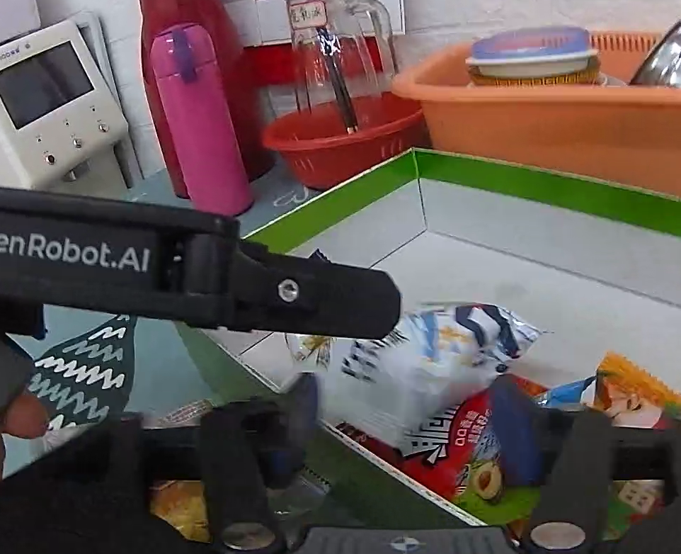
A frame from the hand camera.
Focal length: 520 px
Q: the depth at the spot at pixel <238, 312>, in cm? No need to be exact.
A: 11
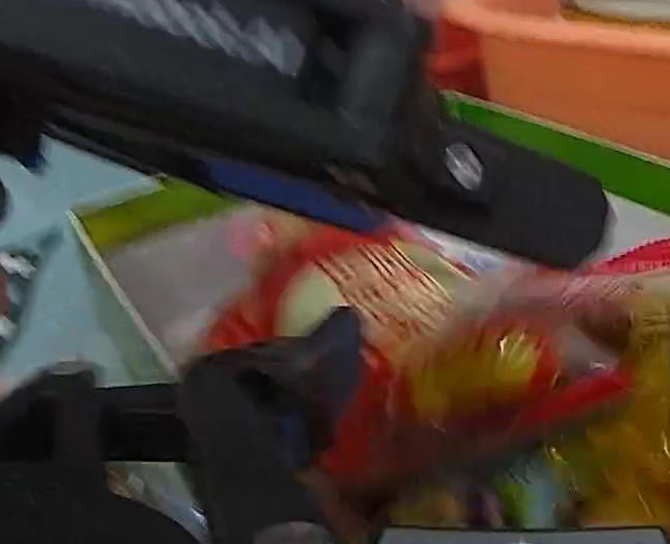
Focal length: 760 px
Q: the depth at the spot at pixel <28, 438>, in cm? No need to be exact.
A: 8
